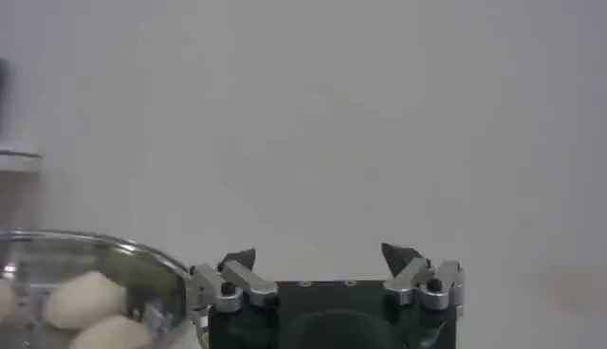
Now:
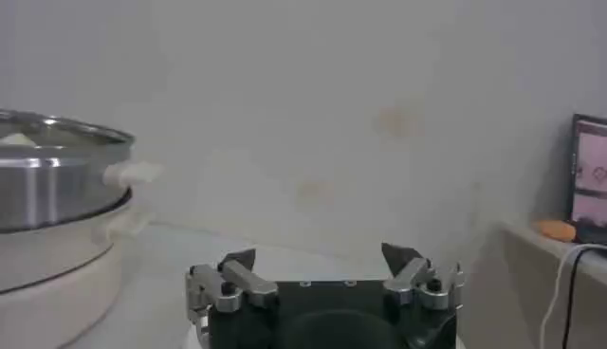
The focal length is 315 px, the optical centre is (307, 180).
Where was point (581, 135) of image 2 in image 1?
out of view
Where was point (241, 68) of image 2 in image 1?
[330, 181]
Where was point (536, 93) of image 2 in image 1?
out of view
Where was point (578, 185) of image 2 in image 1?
out of view
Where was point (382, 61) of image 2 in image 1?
[514, 179]
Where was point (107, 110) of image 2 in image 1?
[190, 215]
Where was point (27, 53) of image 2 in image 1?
[135, 158]
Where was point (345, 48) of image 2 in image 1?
[461, 162]
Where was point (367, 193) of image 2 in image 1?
out of view
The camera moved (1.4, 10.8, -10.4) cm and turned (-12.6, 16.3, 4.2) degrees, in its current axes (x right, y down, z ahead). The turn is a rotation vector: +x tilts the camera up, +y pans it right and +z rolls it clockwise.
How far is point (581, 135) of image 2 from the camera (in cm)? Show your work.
In image 1: out of view, so can't triangulate
Estimated depth ≈ 61.3 cm
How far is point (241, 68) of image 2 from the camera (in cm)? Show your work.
In image 1: (330, 181)
Lens distortion: small
Corrected for the turn = (330, 181) rotated by (12.6, -16.3, -4.2) degrees = (236, 111)
Parallax in y = 111 - 68 = 43 px
Pixels from centre = 111 - 180 = -69 px
Depth = (focal length * move down - pixels from centre * move ahead) / parallax = (315 * 10.8 - (-69) * (-10.4)) / 43 = (3402 - 717.6) / 43 = 2684.4 / 43 = 62.4 cm
